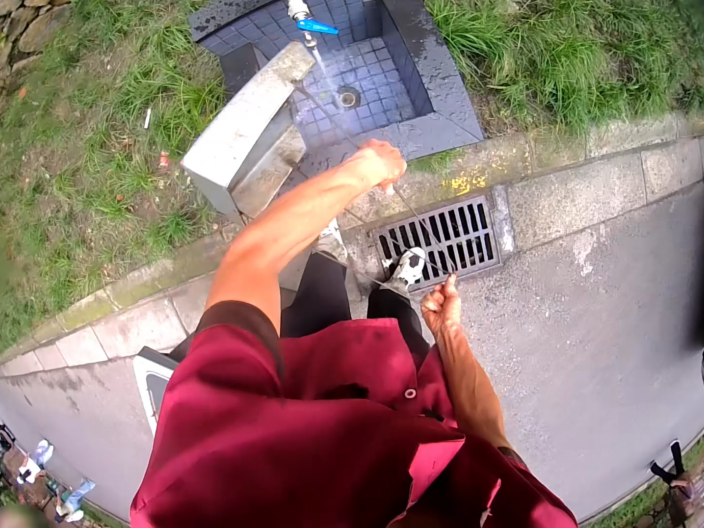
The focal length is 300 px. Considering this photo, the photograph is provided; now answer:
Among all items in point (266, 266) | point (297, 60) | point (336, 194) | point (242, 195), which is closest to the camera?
point (266, 266)

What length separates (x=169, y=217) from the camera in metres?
1.077

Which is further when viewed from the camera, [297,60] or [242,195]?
[242,195]

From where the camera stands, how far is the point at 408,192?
107.6 cm

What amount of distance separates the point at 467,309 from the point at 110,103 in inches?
72.15

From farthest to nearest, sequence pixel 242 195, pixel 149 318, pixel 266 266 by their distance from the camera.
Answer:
pixel 149 318 > pixel 242 195 > pixel 266 266

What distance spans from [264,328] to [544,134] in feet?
4.036

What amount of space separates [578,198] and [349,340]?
4.145 ft

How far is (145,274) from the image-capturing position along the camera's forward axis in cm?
126.4

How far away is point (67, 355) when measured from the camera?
1.536 meters

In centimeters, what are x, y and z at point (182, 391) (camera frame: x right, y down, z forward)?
(-11.7, 8.9, 17.1)

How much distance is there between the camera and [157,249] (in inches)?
45.48

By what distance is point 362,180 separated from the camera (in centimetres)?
37.5

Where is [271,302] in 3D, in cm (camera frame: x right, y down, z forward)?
(-7.0, 3.4, 25.4)

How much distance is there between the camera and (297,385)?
40.6 cm

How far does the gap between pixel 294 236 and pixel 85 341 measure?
7.539ft

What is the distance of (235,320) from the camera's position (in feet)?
0.726

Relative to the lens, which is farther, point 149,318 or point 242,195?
point 149,318

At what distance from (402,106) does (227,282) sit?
0.960 metres

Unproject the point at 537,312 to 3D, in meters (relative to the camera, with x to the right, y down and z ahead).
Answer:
(0.886, 0.222, 1.217)

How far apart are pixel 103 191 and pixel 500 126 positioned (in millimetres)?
1720

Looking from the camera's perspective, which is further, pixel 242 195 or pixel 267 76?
pixel 242 195

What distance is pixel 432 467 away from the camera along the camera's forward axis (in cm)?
17.4
